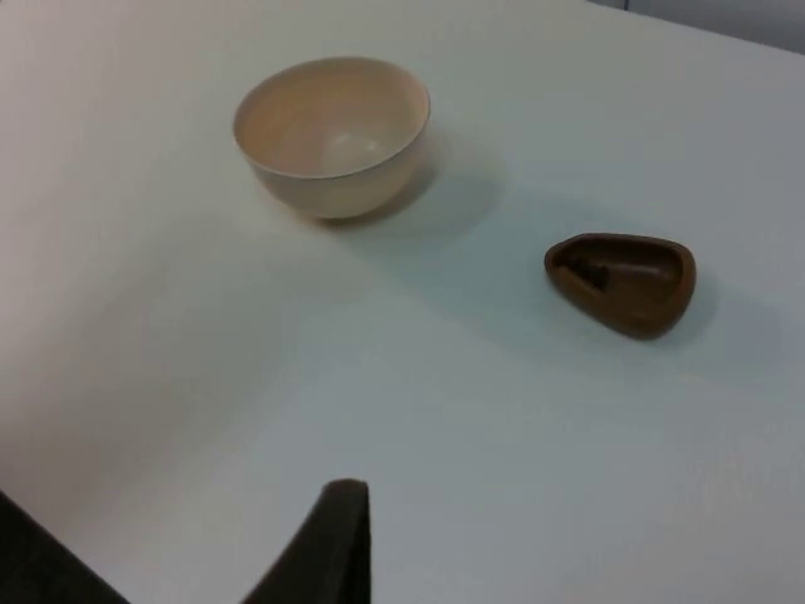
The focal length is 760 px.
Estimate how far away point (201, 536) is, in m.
0.424
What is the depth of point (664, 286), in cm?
49.6
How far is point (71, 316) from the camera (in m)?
0.541
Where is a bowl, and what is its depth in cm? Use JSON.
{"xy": [328, 131], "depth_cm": 62.7}
